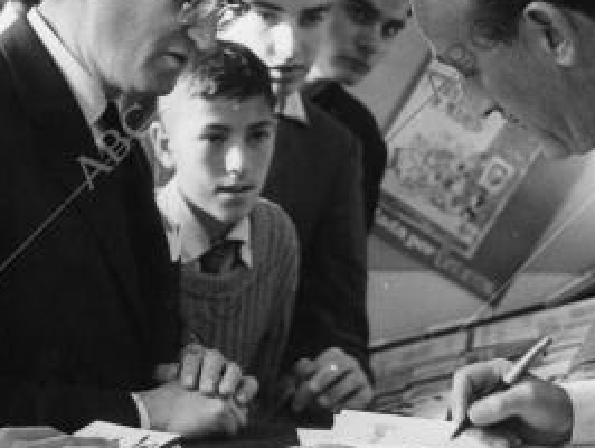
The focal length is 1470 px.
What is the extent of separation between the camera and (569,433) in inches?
72.3

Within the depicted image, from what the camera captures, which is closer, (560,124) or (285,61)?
(560,124)

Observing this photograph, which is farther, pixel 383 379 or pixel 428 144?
pixel 428 144

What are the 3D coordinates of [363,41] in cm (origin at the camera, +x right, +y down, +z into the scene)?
(17, -46, 375)

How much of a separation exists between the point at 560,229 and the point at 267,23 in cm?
127

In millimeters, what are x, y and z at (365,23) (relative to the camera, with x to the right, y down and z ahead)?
(174, -511, 3759)

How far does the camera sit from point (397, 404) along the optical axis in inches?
110

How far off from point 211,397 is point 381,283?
7.69 ft

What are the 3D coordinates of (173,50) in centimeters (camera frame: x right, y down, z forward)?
(-18, -25, 215)

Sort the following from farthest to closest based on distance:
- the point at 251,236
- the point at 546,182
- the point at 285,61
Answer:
the point at 546,182 > the point at 285,61 > the point at 251,236

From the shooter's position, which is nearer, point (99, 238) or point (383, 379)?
point (99, 238)

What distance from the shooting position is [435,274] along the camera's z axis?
4351mm

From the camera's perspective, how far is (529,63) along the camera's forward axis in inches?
64.7

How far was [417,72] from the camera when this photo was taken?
4.27 meters

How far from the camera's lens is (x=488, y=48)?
5.42 feet

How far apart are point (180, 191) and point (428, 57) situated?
5.25 ft

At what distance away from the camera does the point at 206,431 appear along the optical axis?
200 cm

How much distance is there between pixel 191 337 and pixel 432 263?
73.2 inches

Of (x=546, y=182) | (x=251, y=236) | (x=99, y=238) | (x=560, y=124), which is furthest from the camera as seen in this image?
(x=546, y=182)

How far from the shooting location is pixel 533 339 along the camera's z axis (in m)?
3.30

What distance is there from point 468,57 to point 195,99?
120 cm

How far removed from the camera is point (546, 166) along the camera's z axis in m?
4.28

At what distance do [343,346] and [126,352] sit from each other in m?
0.97
